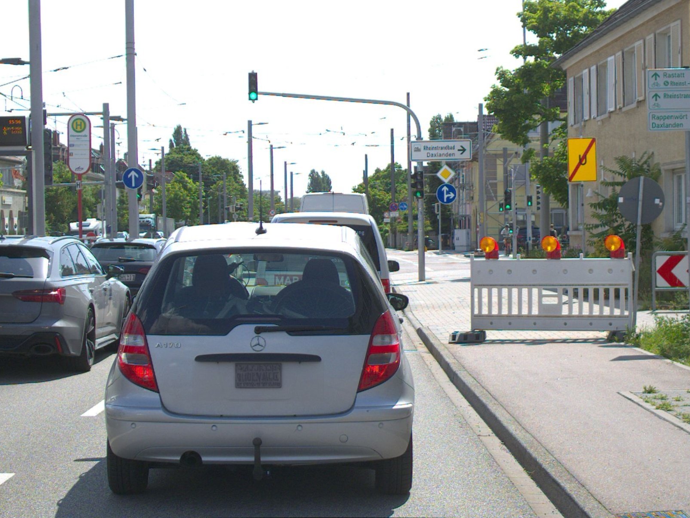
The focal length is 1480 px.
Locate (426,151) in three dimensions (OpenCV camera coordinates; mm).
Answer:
(2388, -3126, 43274)

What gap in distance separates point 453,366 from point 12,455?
7.87 meters

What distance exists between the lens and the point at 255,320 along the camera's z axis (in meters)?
8.60

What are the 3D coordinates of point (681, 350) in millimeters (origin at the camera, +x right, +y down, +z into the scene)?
(3752, 1014, 16551)

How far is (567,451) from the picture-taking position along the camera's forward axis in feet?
32.0

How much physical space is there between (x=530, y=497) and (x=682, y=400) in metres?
3.88

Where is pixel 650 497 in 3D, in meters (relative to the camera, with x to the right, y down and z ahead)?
(1.66, 1.28, 8.05)

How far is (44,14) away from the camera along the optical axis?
30215mm

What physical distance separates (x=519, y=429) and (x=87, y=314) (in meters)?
6.11

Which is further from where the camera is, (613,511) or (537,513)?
(537,513)

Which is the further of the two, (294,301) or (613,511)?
(294,301)

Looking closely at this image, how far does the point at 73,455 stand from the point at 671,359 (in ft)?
25.8

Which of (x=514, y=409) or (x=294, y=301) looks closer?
(x=294, y=301)

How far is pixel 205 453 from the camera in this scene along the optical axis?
7.79 m

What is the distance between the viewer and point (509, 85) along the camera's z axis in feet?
148

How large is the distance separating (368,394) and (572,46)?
38.0 meters

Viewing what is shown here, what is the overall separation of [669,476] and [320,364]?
2.29 meters

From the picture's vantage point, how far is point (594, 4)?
46.5 meters

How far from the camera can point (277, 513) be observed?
8.04m

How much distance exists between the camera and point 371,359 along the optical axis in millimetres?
7901

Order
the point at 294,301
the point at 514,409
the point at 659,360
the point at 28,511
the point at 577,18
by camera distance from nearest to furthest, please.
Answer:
the point at 28,511
the point at 294,301
the point at 514,409
the point at 659,360
the point at 577,18

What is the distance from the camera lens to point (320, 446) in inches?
308

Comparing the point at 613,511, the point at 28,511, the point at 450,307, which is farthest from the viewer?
the point at 450,307
